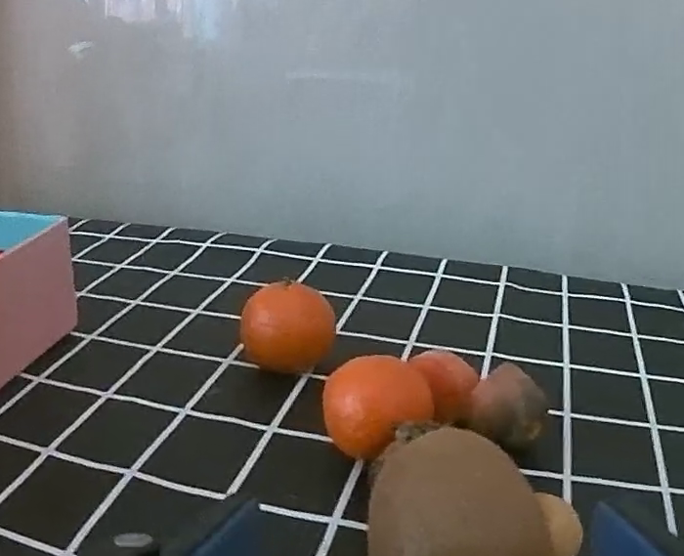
Taking 100 mm as the threshold, is the wrinkled brownish fruit at pixel (x=509, y=406) beyond it from the camera? Write 1 for yes and 0 for no. -> 1
How much extra distance from the camera does pixel (x=266, y=147) have compared with the fuzzy brown kiwi at pixel (x=459, y=537) (mm)? Number only. -> 335
How far is pixel (x=164, y=228) from where the picture was taken (mm)? Number only. -> 507
What's the distance from my viewpoint to pixel (x=25, y=283) (mm)? Number only. -> 303
